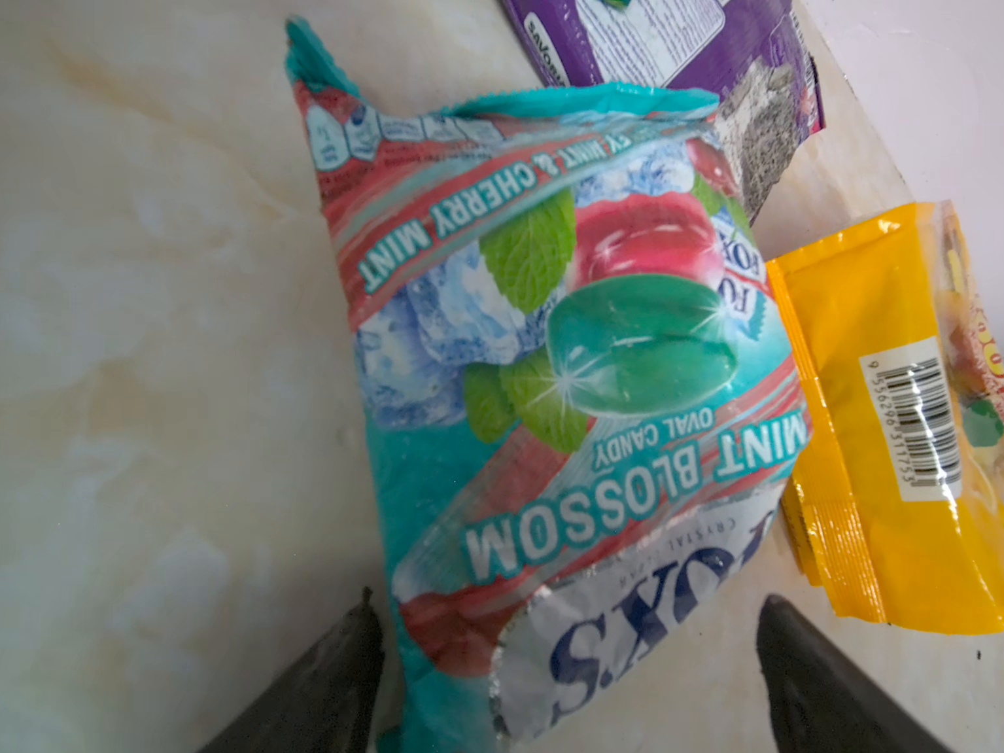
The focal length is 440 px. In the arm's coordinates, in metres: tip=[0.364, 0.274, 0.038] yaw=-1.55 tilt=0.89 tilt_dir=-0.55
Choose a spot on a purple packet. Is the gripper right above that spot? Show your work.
Purple packet: at (670, 40)
Where the gripper would land: (561, 623)
Gap right in the picture ~ 0.040 m
Gap up in the picture ~ 0.165 m
Picture right, in the arm's axes = (cos(yaw), sin(yaw)) = (cos(-1.55), sin(-1.55)) = (0.021, -1.000)
Picture up, in the arm's axes = (-sin(yaw), cos(yaw)) = (1.000, 0.021)
Move = gap right * picture right + gap up * picture up = 0.040 * (0.021, -1.000) + 0.165 * (1.000, 0.021) = (0.166, -0.037) m
New position = tip + move = (0.364, 0.274) + (0.166, -0.037) = (0.530, 0.237) m
Distance to move = sqrt(0.166**2 + (-0.037)**2) = 0.170 m
Lined up (within 0.02 m)? 0.170 >= 0.02, so no
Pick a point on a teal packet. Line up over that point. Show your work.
Teal packet: at (555, 407)
Where the gripper would land: (561, 623)
Gap right in the picture ~ -0.008 m
Gap up in the picture ~ 0.042 m
Picture right, in the arm's axes = (cos(yaw), sin(yaw)) = (cos(-1.55), sin(-1.55)) = (0.021, -1.000)
Picture up, in the arm's axes = (-sin(yaw), cos(yaw)) = (1.000, 0.021)
Move = gap right * picture right + gap up * picture up = -0.008 * (0.021, -1.000) + 0.042 * (1.000, 0.021) = (0.042, 0.009) m
New position = tip + move = (0.364, 0.274) + (0.042, 0.009) = (0.406, 0.283) m
Distance to move = sqrt(0.042**2 + 0.009**2) = 0.043 m
Already lined up (within 0.02 m)? 0.043 >= 0.02, so no
